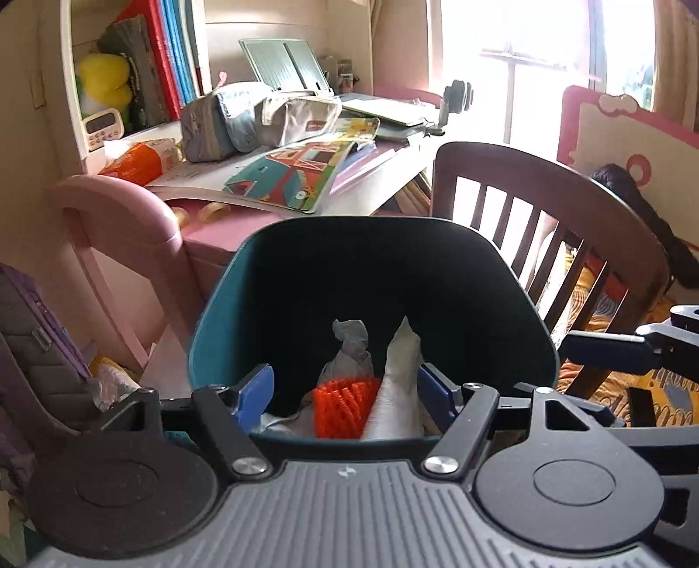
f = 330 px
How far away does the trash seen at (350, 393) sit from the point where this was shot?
0.216 metres
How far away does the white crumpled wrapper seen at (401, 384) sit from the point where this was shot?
0.226 metres
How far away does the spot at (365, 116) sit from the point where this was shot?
0.650 metres
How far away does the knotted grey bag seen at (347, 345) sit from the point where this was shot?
0.254 metres
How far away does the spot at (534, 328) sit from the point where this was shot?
0.200 metres
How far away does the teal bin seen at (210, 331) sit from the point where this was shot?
0.204 metres
